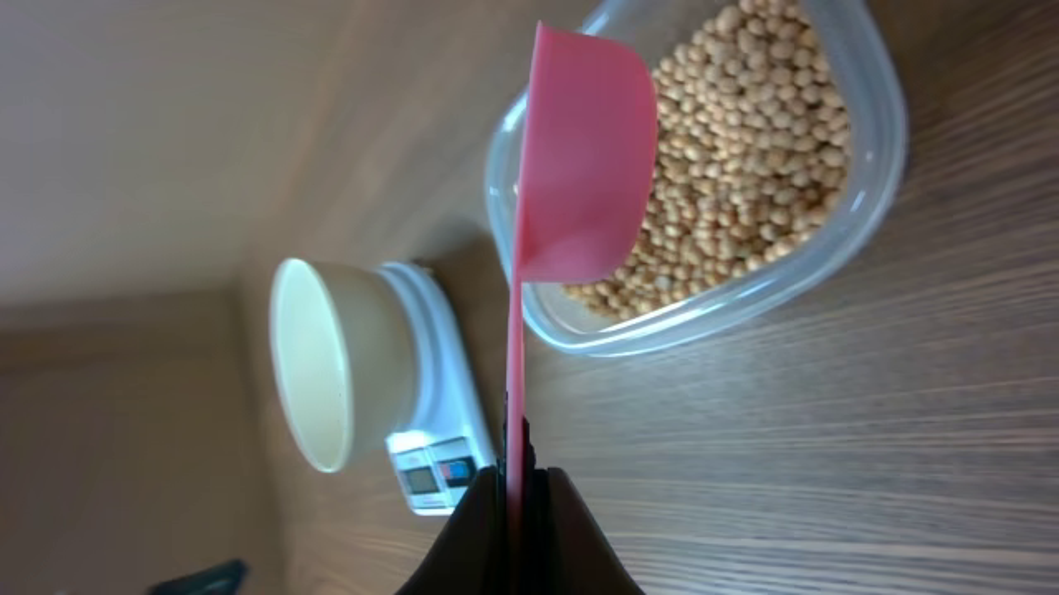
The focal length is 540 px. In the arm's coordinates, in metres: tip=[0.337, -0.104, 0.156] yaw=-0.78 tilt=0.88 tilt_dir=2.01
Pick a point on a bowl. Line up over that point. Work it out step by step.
Bowl: pixel (646, 337)
Spot straight below the gripper: (856, 341)
Error right in the image ≈ -0.047 m
Error up in the image ≈ 0.004 m
Image right, in the arm's axes = (cos(yaw), sin(yaw)) = (cos(-0.78), sin(-0.78)) = (0.711, -0.703)
Image up, in the arm's axes = (-sin(yaw), cos(yaw)) = (0.703, 0.711)
Move = error right × image right + error up × image up = -0.047 × (0.711, -0.703) + 0.004 × (0.703, 0.711) = (-0.031, 0.036) m
New position = tip + move = (0.337, -0.104) + (-0.031, 0.036) = (0.306, -0.068) m
Length of the move = √((-0.031)² + 0.036²) = 0.048 m
Already lined up (within 0.02 m)? 0.048 ≥ 0.02, so no
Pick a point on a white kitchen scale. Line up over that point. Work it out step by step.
White kitchen scale: pixel (439, 452)
Spot straight below the gripper: (856, 341)
Error right in the image ≈ -0.288 m
Error up in the image ≈ -0.147 m
Image right, in the arm's axes = (cos(yaw), sin(yaw)) = (cos(-0.78), sin(-0.78)) = (0.711, -0.703)
Image up, in the arm's axes = (-sin(yaw), cos(yaw)) = (0.703, 0.711)
Move = error right × image right + error up × image up = -0.288 × (0.711, -0.703) + (-0.147) × (0.703, 0.711) = (-0.308, 0.098) m
New position = tip + move = (0.337, -0.104) + (-0.308, 0.098) = (0.029, -0.006) m
Length of the move = √((-0.308)² + 0.098²) = 0.323 m
Already lined up (within 0.02 m)? 0.323 ≥ 0.02, so no
